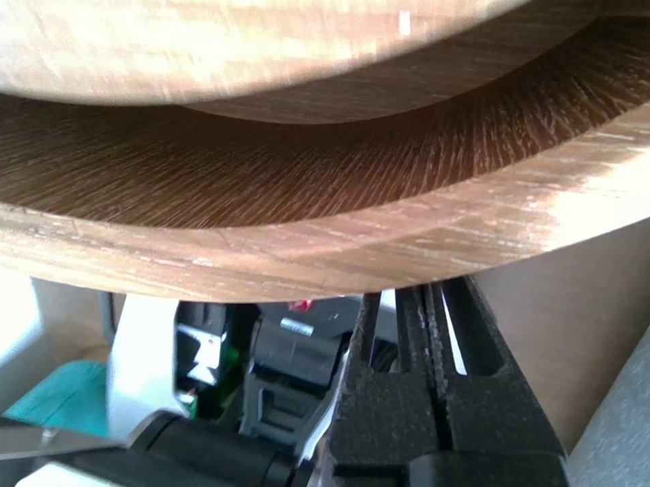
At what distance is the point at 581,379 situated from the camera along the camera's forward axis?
72.6cm

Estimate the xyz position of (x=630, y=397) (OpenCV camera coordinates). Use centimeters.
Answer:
(42.9, 21.7, 57.0)

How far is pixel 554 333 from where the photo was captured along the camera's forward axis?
0.71m

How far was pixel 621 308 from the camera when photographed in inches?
25.67

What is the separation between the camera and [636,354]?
59.9 cm

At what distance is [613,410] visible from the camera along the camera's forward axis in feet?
1.97

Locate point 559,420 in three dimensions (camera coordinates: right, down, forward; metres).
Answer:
(0.441, 0.333, 0.777)

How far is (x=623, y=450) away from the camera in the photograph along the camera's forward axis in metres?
0.54

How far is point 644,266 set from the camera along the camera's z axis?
0.62 meters

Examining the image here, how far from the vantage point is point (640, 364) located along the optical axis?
1.891ft

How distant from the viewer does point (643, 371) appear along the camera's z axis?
56.1cm

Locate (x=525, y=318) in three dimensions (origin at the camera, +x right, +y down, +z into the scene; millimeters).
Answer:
(347, 129, 723)
